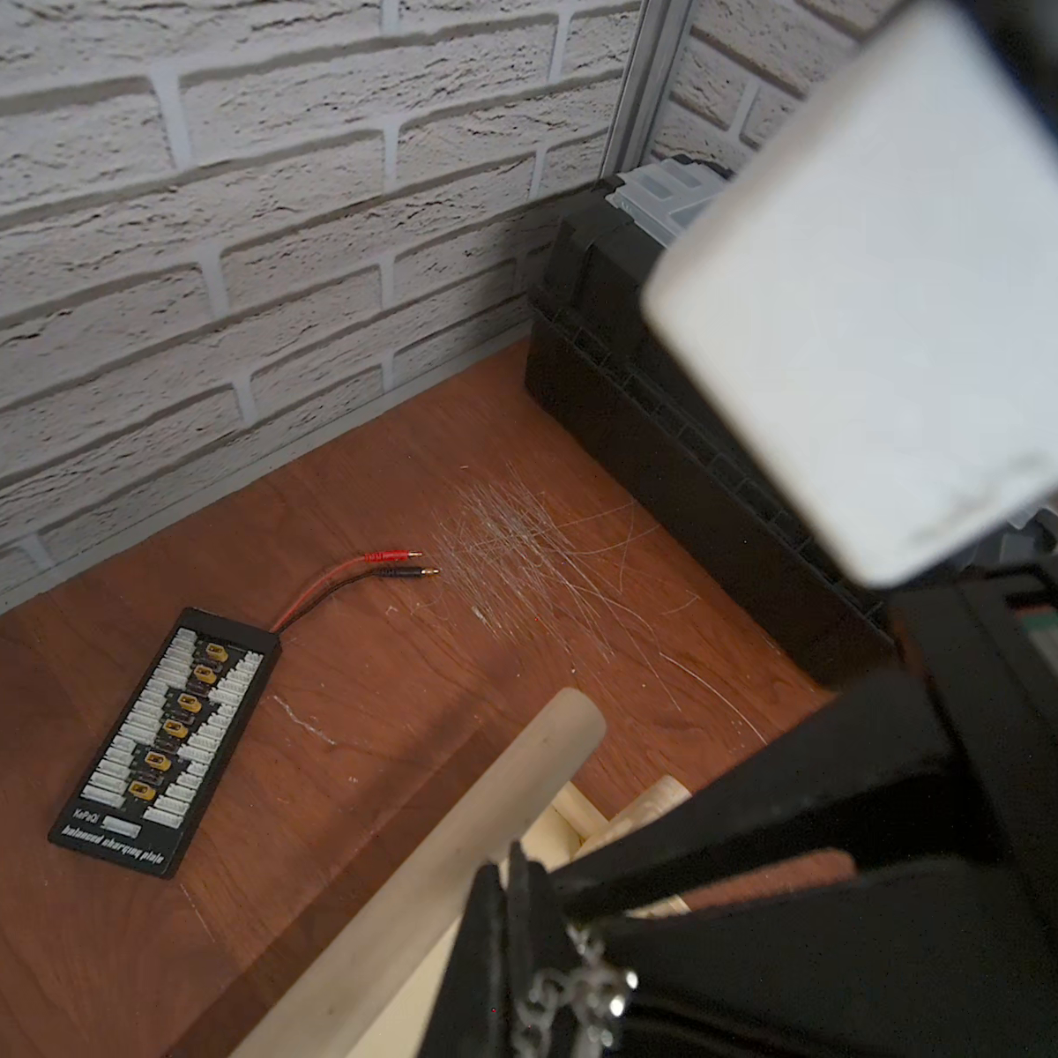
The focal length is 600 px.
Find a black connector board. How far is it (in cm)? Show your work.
Location: (136, 806)
Opposite edges: (119, 716), (224, 769)
Apparent span = sqrt((224 - 119)^2 + (769 - 716)^2) = 118 px
Physical span ≈ 7.2 cm
Distance = focal length * physical span / apparent span = 600 * 7.2 / 118 = 36.6 cm
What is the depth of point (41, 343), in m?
0.35
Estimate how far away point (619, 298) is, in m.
0.45
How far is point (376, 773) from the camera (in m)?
0.39
